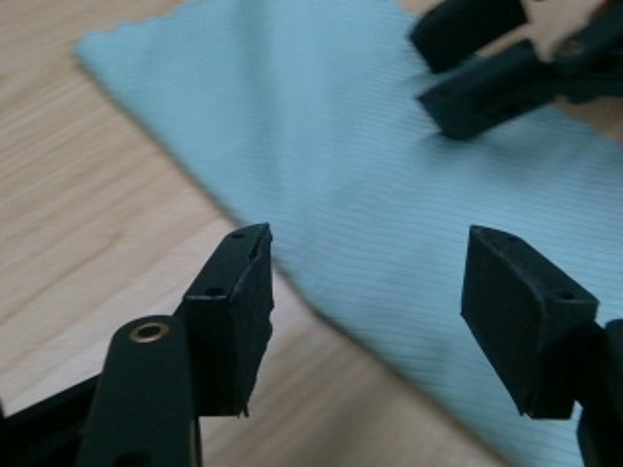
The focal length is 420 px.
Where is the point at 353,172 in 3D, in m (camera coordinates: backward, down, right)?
(-0.150, -0.022, 0.015)

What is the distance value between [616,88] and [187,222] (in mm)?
133

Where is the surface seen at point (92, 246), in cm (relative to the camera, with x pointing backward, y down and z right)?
(-13.7, 0.4, -7.0)

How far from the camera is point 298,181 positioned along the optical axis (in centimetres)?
14.8

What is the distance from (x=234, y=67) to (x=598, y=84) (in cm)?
13.1

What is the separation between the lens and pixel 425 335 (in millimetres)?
122

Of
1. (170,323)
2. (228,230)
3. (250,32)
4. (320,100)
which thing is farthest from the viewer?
(250,32)

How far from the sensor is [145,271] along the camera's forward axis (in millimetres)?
132

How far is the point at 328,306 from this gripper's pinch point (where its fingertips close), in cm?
2.1

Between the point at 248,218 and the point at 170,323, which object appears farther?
the point at 248,218

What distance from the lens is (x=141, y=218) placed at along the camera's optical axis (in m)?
0.142

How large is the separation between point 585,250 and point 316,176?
0.093 m

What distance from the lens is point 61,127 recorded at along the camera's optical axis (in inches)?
6.32

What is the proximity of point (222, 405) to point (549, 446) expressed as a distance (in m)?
0.089

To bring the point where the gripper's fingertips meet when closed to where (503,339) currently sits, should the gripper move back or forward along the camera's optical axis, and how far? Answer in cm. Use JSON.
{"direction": "back", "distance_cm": 3.5}

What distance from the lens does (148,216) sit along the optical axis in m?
0.142

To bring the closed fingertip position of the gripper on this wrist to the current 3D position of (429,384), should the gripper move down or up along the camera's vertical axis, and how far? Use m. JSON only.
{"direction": "down", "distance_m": 0.034}

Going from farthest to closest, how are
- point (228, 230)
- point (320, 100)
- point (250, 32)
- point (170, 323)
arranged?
point (250, 32), point (320, 100), point (228, 230), point (170, 323)

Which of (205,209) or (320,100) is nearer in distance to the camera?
(205,209)

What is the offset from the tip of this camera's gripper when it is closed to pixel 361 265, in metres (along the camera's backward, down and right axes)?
(-0.020, 0.003, 0.002)

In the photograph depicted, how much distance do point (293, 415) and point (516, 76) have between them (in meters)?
0.119

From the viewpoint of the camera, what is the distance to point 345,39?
184mm

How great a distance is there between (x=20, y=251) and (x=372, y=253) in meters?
0.111

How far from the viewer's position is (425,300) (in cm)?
12.7

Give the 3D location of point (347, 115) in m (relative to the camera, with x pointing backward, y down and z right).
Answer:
(-0.162, -0.045, 0.014)

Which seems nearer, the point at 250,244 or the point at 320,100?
the point at 250,244

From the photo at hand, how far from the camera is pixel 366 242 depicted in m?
0.137
